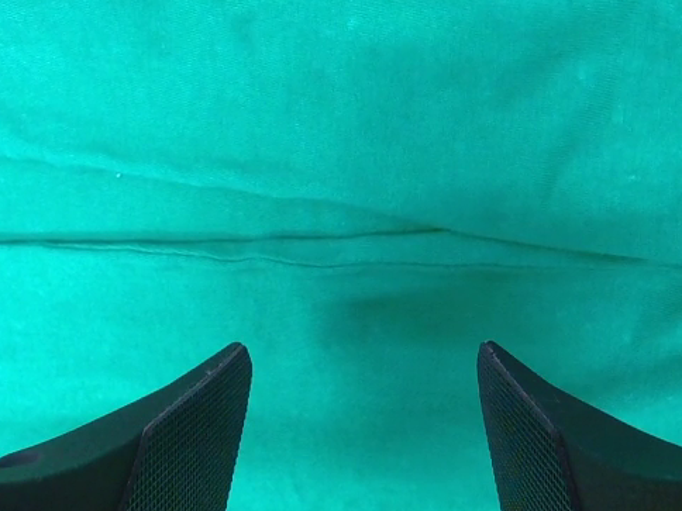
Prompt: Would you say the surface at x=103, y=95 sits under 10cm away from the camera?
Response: no

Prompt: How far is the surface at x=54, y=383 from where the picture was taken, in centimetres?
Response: 22.4cm

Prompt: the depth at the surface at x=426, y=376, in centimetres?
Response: 17.2cm

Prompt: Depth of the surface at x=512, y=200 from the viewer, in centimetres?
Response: 14.9cm

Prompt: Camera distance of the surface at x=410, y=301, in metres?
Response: 0.167m

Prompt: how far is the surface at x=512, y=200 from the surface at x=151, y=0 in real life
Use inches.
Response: 4.7in

